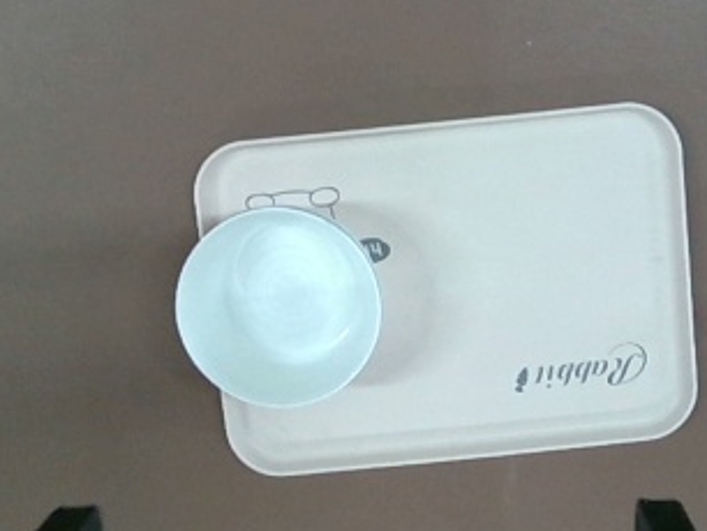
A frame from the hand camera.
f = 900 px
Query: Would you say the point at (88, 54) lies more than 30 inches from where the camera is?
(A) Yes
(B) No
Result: (B) No
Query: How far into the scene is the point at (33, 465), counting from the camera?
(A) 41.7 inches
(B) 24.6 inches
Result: (B) 24.6 inches
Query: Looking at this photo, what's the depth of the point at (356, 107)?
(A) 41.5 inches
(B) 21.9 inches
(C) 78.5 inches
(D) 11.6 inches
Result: (B) 21.9 inches
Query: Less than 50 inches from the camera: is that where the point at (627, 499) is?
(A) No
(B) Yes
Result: (B) Yes
